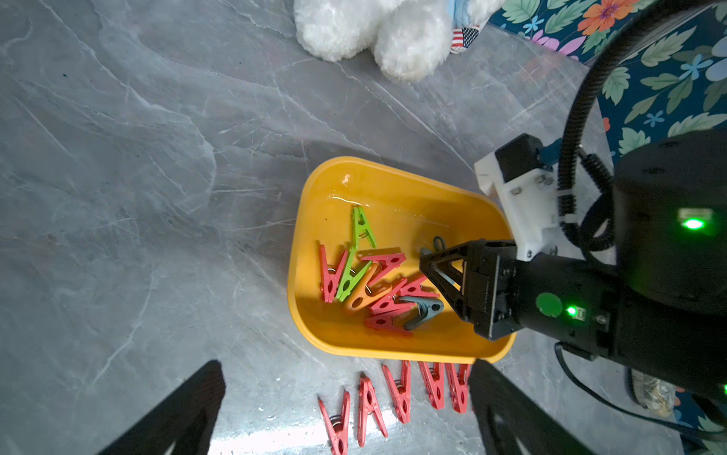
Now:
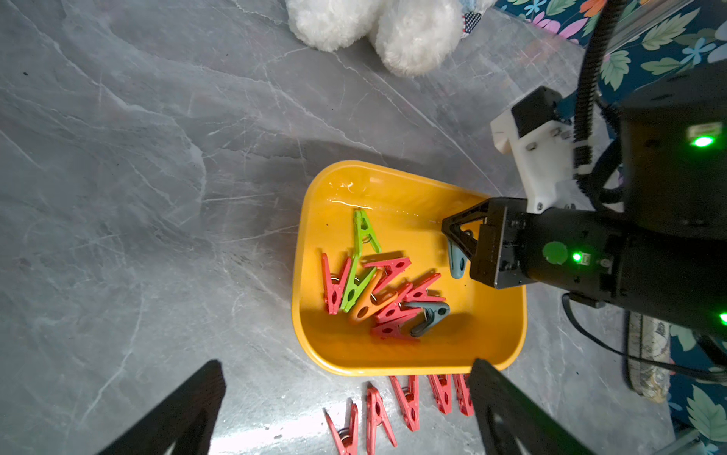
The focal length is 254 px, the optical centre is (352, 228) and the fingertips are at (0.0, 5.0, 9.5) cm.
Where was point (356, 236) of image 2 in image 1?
[354, 231]
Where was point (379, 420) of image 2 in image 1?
[370, 409]
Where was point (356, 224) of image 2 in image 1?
[354, 220]
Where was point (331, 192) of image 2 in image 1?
[329, 188]
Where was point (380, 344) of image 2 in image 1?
[373, 334]
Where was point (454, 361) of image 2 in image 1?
[444, 352]
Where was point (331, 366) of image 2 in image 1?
[322, 343]
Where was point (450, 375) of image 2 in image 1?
[442, 367]
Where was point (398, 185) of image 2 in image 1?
[394, 183]
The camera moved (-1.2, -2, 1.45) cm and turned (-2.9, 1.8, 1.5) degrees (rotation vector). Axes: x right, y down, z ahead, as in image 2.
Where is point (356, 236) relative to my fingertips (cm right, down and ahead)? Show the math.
Same point in image 1: (354, 231)
Lens distortion: small
Without the rotation = (354, 231) rotated by (2.9, -1.8, -1.5) degrees = (346, 218)
Shift in y = 218 − 236 = -18 px
Pixels from centre = 218 − 228 = -10 px
Depth = (focal length × move down − pixels from centre × move ahead) / shift = (254 × (-2) − (-10) × 1.45) / (-18) = (-508 − (-14.5)) / (-18) = -493.5 / (-18) = 27.4 cm
Right of the camera = (x − centre x) × depth / focal length = (356 − 352) × 27.4 / 254 = 0.4 cm
Down from the camera = (y − centre y) × depth / focal length = (236 − 228) × 27.4 / 254 = 0.9 cm
Offset = (right, down, depth) − fingertips = (0.4, 0.9, 27.4) − (0.0, 5.0, 9.5) = (0.4, -4.1, 17.9) cm
Between the fingers? no
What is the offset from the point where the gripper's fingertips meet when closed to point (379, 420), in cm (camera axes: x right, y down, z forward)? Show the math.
Same point in image 1: (370, 409)
Lens distortion: small
Without the rotation = (370, 409) rotated by (2.9, -1.8, -1.5) degrees = (366, 390)
Shift in y = 390 − 420 = -30 px
Pixels from centre = 390 − 228 = 162 px
Depth = (focal length × move down − pixels from centre × move ahead) / shift = (254 × (-2) − 162 × 1.45) / (-30) = (-508 − 234.9) / (-30) = -742.9 / (-30) = 24.8 cm
Right of the camera ≈ 2.7 cm
Down from the camera ≈ 17.6 cm
Offset = (right, down, depth) − fingertips = (2.7, 17.6, 24.8) − (0.0, 5.0, 9.5) = (2.7, 12.6, 15.3) cm
Between the fingers? no
